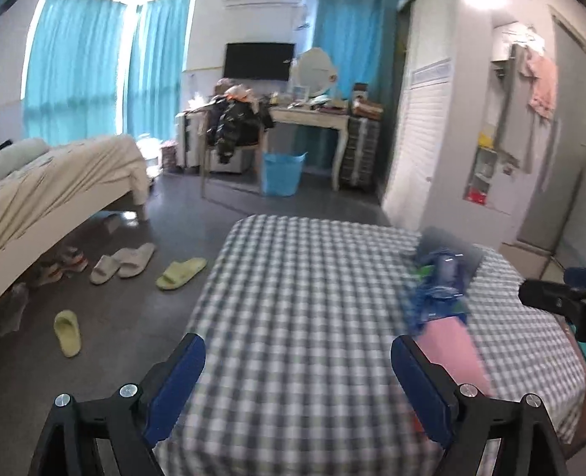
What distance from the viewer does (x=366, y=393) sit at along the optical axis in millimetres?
187

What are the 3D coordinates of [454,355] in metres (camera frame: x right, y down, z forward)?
(0.133, 0.093, 0.167)

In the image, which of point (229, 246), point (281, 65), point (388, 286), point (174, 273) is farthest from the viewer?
point (281, 65)

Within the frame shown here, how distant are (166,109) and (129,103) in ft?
2.22

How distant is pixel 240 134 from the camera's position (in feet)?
5.41

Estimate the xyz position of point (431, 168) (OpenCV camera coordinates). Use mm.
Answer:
(692, -367, 1149)

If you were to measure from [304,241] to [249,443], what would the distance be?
0.30 metres

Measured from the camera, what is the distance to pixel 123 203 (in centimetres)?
140.7

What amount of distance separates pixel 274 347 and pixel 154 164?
2.87 meters

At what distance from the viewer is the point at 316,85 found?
2.27 meters

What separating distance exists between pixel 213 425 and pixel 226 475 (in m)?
0.04

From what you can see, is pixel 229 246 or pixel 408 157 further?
pixel 408 157

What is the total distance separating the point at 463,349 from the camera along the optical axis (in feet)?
0.56

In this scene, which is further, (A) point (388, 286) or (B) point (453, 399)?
(A) point (388, 286)

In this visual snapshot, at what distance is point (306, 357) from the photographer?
0.22m

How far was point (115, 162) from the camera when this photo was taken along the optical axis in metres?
1.13

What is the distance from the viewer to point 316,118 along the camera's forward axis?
211.0cm

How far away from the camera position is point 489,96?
2.849 feet

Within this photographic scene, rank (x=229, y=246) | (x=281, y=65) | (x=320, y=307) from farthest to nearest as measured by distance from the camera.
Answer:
(x=281, y=65) > (x=229, y=246) > (x=320, y=307)

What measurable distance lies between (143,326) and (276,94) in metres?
2.31

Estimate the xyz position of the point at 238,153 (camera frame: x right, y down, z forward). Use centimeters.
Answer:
(-53.2, -83.4, 243.4)

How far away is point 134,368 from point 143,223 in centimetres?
111.2
